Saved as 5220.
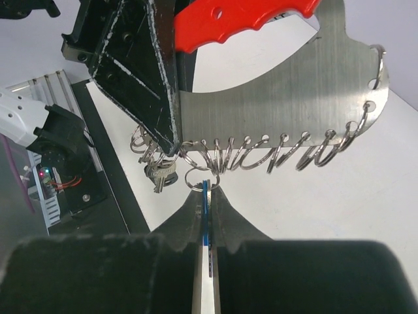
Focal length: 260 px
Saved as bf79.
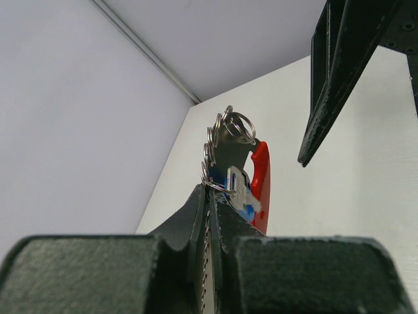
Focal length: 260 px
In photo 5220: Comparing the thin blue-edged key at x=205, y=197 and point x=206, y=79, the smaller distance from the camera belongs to the thin blue-edged key at x=205, y=197.
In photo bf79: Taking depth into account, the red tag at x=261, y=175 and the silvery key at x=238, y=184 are 3.6 cm apart.
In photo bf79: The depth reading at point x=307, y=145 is 13.2 cm.
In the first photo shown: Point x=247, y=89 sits 13.5 cm from the camera.
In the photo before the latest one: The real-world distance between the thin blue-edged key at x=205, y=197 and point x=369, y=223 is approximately 48.4 cm.
